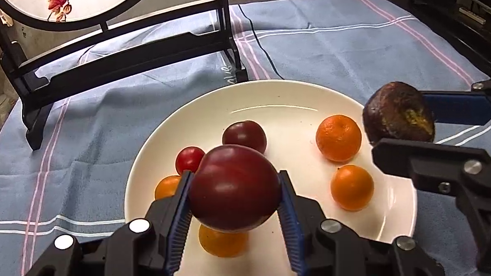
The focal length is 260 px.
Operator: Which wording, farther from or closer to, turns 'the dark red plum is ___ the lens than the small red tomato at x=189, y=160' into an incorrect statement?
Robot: Farther from
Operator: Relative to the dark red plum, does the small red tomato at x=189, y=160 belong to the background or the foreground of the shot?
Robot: The background
